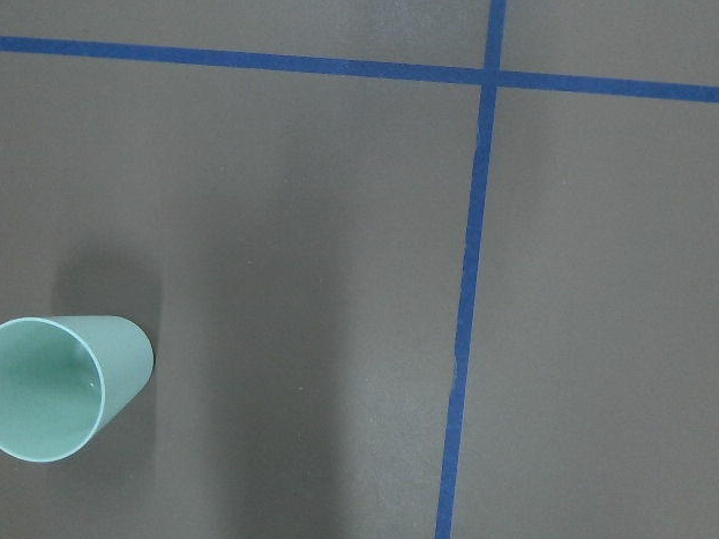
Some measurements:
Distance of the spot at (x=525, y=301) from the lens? Roughly 35 centimetres
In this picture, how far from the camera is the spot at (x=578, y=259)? Roughly 34 centimetres
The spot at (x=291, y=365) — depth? Roughly 36 centimetres
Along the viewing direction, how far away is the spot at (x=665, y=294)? Roughly 34 centimetres
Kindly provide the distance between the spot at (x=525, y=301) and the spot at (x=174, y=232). Roughly 24 centimetres
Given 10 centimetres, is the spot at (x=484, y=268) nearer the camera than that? Nope
